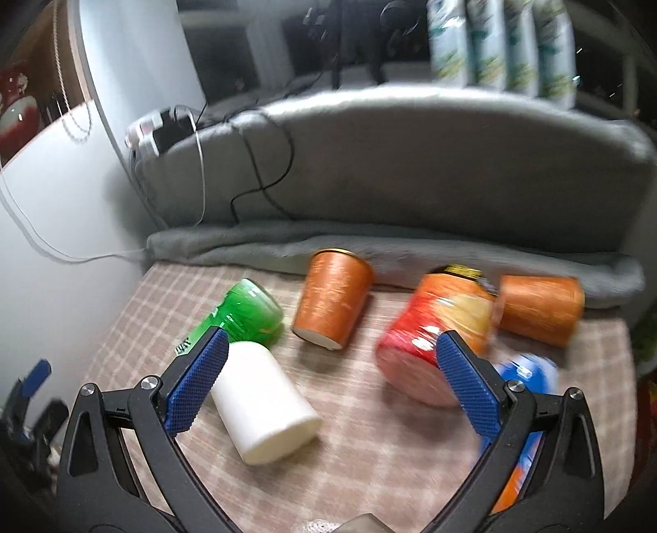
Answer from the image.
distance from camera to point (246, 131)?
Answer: approximately 26.3 cm
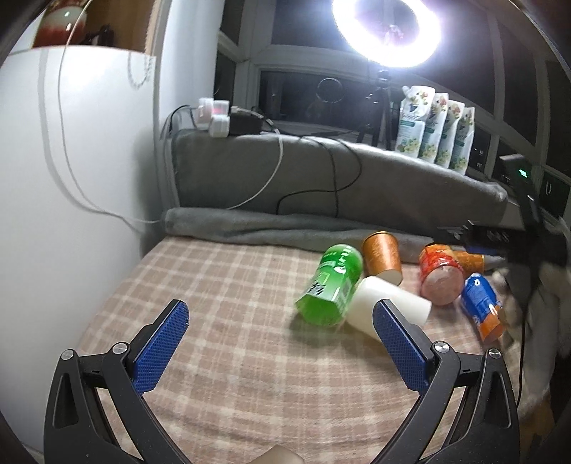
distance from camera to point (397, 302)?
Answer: approximately 22.4 cm
